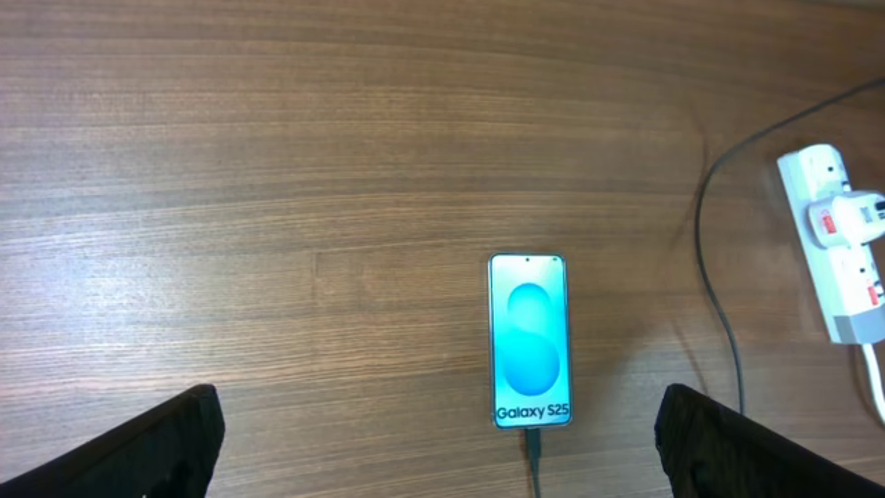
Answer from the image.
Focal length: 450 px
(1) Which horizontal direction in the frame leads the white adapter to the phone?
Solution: Left.
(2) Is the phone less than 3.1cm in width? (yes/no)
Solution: No.
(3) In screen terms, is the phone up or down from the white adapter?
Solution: Down.
